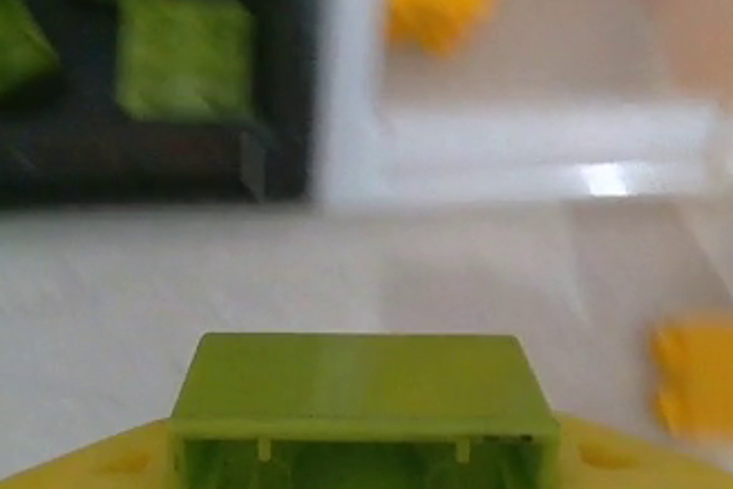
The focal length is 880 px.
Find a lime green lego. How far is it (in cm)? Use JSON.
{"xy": [369, 476], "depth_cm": 7.8}
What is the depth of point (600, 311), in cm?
25.4
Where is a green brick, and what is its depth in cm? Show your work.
Pixel: (184, 48)
Edges: (119, 58), (251, 58)
Span in pixels = 251 - 119 = 132 px
Physical span: about 3.4 cm
Distance from the camera = focal length * physical span / span in pixels = 880 * 3.4 / 132 = 22.7 cm
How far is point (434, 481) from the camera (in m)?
0.080
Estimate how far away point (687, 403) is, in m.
0.236
